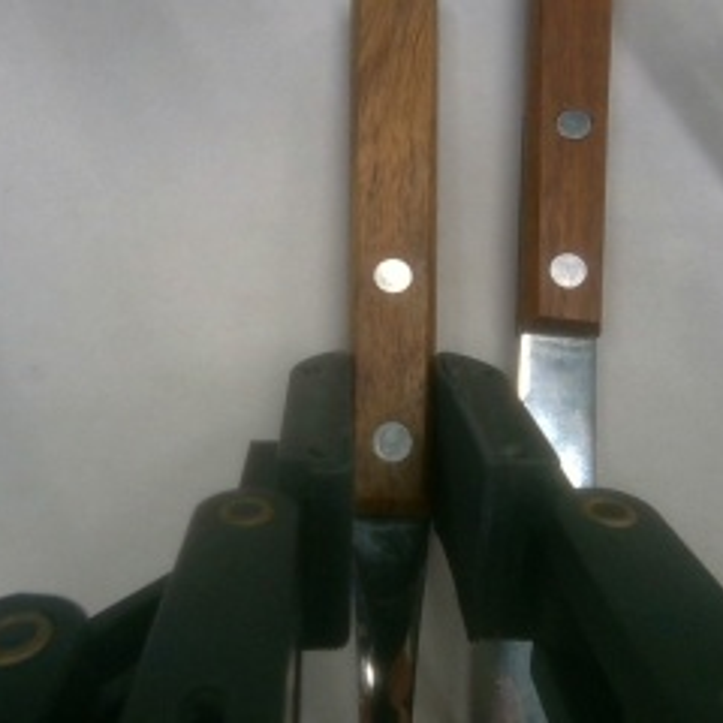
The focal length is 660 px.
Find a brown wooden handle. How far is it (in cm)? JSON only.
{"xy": [567, 49], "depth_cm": 11.5}
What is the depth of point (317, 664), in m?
0.087
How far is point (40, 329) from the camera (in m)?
0.116
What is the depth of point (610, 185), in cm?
12.2
